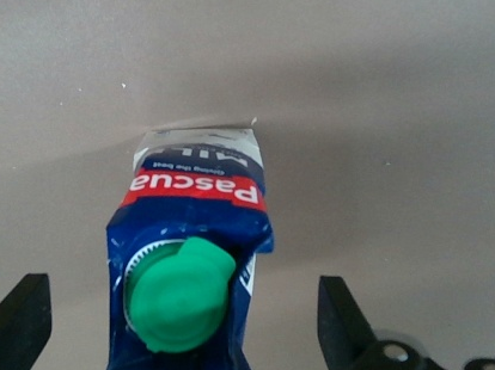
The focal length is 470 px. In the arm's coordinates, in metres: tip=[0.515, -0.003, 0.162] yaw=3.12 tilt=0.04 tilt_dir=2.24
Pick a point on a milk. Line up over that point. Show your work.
Milk: pixel (191, 256)
Where the gripper would land: (183, 304)
Error right in the image ≈ 0.004 m
Error up in the image ≈ 0.026 m
Image right, in the arm's axes = (cos(yaw), sin(yaw)) = (cos(3.12), sin(3.12)) = (-1.000, 0.022)
Image up, in the arm's axes = (-sin(yaw), cos(yaw)) = (-0.022, -1.000)
Move = error right * image right + error up * image up = 0.004 * (-1.000, 0.022) + 0.026 * (-0.022, -1.000) = (-0.005, -0.026) m
New position = tip + move = (0.515, -0.003) + (-0.005, -0.026) = (0.510, -0.029) m
Distance to move = sqrt((-0.005)^2 + (-0.026)^2) = 0.026 m
Lined up to begin with (within 0.02 m)? 0.026 >= 0.02, so no
